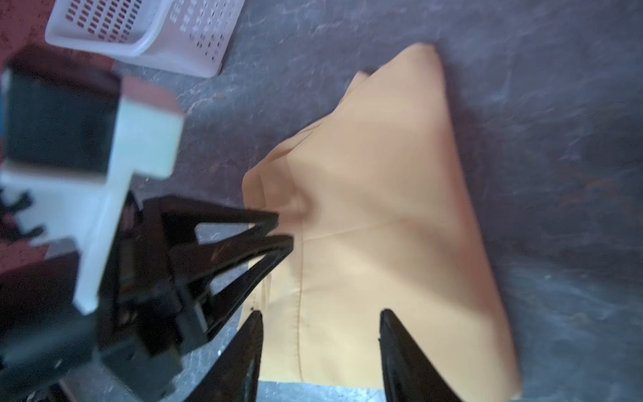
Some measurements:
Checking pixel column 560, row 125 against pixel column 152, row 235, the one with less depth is pixel column 152, row 235.
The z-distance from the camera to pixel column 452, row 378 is 141 mm.
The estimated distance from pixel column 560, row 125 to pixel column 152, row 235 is 280 mm.
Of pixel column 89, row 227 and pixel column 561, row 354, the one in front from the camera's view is pixel column 89, row 227.
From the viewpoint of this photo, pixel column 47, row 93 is 67 mm away.
